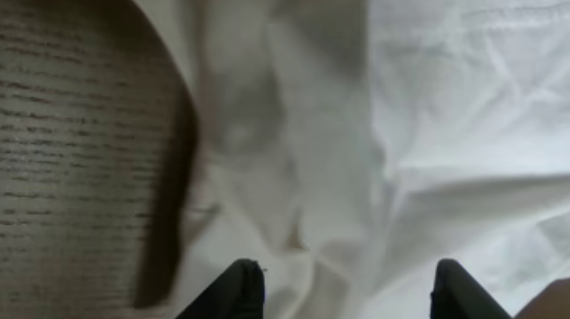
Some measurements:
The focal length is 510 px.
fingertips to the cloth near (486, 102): 4.3 in
